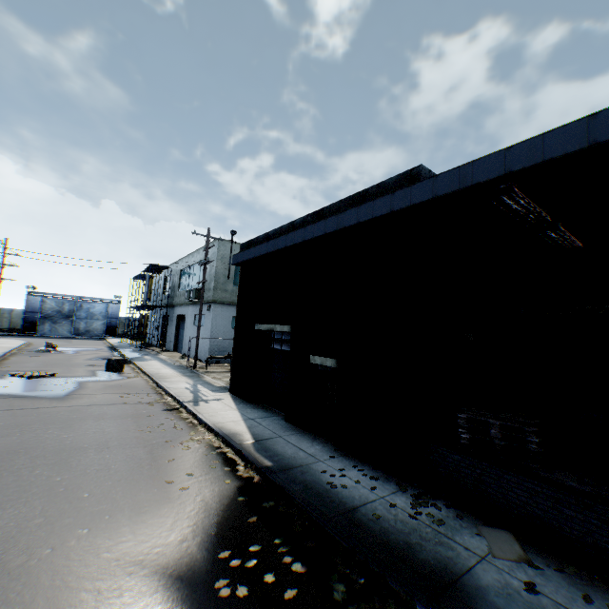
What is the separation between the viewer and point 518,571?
4230mm

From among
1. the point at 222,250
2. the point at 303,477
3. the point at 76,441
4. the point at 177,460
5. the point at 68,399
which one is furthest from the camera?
the point at 222,250

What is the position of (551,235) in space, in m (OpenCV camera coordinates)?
(5.26, -1.47, 6.49)

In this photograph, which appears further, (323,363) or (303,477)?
(323,363)

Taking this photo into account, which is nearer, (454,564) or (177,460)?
(454,564)

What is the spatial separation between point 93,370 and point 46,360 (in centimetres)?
603

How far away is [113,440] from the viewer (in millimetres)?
8281

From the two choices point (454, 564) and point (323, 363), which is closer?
point (454, 564)

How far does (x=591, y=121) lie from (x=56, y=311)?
58.0 meters

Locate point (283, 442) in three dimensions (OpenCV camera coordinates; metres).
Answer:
(-0.60, 3.83, 8.49)

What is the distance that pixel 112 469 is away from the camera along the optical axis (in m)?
6.67

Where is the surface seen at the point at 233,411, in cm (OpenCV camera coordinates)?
(-260, 393, 1119)

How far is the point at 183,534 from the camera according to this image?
15.7 feet

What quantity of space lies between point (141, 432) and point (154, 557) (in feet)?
17.9

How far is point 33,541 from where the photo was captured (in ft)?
14.4

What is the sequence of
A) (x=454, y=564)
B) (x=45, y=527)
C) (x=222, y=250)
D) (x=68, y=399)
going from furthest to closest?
(x=222, y=250) > (x=68, y=399) > (x=45, y=527) > (x=454, y=564)

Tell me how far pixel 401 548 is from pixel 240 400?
947 cm

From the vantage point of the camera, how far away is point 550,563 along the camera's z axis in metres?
4.43

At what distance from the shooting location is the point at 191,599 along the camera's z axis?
3670 mm

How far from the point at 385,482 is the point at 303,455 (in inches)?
83.4

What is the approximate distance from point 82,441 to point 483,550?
9275 mm

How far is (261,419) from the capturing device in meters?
10.5

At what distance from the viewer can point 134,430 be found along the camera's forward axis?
910 centimetres
